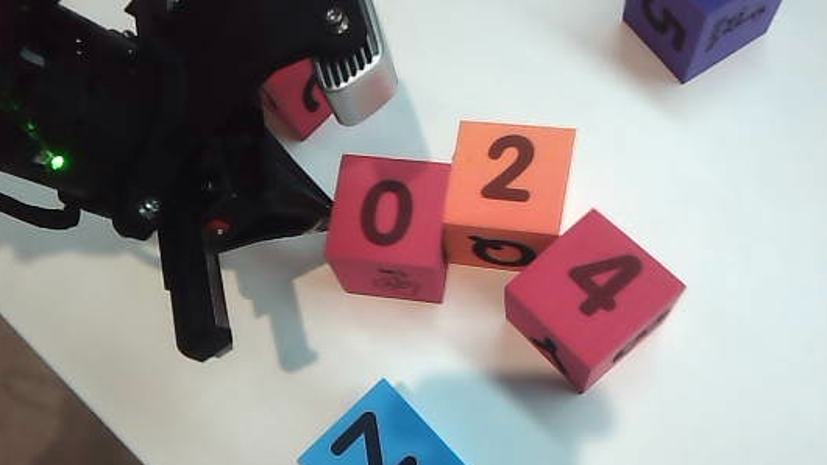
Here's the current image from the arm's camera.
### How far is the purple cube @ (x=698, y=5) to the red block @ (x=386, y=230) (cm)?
about 16.9 centimetres

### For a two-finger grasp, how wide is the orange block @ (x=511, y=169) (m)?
about 0.049 metres

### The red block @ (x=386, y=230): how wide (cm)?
about 4.9 centimetres

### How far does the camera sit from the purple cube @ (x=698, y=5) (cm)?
about 31.3 centimetres

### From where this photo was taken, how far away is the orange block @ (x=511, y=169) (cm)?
about 30.6 centimetres

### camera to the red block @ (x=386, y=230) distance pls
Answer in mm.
about 311 millimetres

